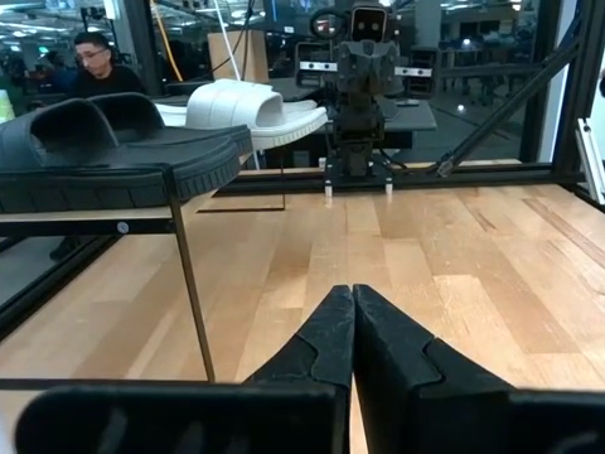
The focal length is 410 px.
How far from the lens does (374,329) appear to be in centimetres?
8.0

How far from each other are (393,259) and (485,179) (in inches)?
13.59

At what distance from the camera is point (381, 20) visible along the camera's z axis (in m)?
0.53

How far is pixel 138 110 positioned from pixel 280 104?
0.15 m

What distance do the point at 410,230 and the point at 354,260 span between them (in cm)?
12.0

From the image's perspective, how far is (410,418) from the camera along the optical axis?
0.06 meters

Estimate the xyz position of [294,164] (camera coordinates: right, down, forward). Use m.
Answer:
(-0.018, -0.144, 0.947)

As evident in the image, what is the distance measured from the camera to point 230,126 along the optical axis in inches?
15.47

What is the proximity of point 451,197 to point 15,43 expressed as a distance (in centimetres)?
301.7

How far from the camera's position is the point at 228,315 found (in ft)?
1.35

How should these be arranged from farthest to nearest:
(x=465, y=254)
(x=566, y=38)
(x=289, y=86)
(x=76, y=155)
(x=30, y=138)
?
1. (x=566, y=38)
2. (x=289, y=86)
3. (x=465, y=254)
4. (x=76, y=155)
5. (x=30, y=138)

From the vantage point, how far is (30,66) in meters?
2.63

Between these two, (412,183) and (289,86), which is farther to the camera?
(412,183)

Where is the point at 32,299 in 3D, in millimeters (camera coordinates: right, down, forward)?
(-291, 78, 442)

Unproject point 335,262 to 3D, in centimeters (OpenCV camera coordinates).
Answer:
(4.1, 4.4, 49.7)

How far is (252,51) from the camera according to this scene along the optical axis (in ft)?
4.15

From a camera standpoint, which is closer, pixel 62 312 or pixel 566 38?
pixel 62 312

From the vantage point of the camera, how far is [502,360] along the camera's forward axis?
12.90 inches

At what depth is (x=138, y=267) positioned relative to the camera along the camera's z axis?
52.0cm

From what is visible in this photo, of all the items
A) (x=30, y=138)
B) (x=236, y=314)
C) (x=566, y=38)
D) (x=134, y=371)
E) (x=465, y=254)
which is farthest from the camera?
(x=566, y=38)

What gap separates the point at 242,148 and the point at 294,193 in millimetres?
395

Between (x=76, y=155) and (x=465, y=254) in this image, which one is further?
(x=465, y=254)

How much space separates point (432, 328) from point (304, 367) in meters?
0.34
